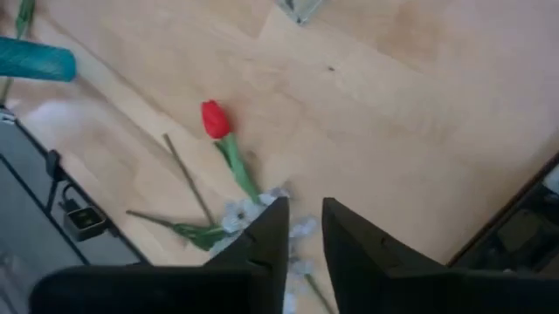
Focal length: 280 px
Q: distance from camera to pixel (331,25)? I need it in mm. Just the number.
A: 271
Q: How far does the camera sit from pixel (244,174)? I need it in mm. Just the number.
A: 322
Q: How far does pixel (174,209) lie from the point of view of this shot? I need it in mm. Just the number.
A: 403
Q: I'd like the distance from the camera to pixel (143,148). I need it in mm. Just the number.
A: 413
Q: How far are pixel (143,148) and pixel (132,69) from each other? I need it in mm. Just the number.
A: 114
